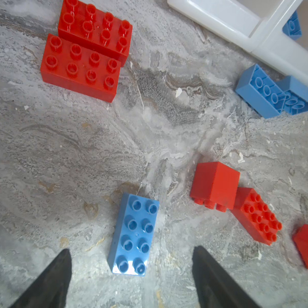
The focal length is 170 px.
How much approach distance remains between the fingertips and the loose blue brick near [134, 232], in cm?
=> 5.1
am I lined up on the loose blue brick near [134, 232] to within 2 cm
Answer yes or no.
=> no
